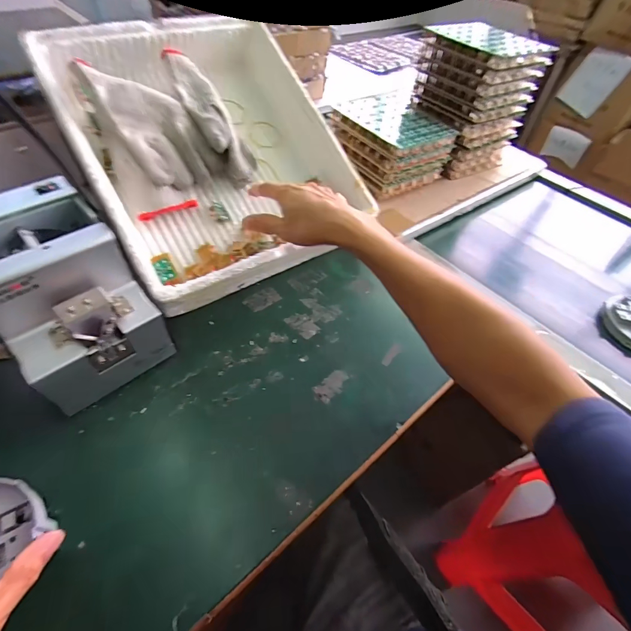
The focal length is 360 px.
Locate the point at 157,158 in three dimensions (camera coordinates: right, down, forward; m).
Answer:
(-0.201, -0.199, 0.452)

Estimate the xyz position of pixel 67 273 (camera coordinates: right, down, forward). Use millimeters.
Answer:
(-230, -39, 330)

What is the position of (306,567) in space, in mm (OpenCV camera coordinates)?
(-13, 353, 499)

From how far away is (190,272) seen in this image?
461 mm

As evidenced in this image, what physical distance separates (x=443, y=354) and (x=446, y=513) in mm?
785

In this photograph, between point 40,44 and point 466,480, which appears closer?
point 40,44

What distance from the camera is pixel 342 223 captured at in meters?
0.34

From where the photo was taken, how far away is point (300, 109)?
0.55 m

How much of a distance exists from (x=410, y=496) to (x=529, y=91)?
95.2cm

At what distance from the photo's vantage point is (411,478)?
37.55 inches

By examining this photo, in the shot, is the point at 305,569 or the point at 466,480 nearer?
the point at 305,569

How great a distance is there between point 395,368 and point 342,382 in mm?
70

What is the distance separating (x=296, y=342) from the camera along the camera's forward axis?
1.464ft

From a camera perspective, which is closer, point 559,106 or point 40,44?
point 40,44

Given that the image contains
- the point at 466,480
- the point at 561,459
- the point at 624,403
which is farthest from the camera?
the point at 466,480

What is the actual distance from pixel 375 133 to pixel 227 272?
0.34 metres

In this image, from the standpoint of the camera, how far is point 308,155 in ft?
1.86

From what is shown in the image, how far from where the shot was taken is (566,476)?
0.23 m

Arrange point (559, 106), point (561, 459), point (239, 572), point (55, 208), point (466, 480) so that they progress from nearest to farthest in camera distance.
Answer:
point (561, 459) → point (239, 572) → point (55, 208) → point (466, 480) → point (559, 106)

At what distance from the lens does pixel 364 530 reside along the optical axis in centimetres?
51.5

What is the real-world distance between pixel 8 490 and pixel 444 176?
76.9 cm

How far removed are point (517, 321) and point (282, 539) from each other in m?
0.27

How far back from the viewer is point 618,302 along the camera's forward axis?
0.52 metres
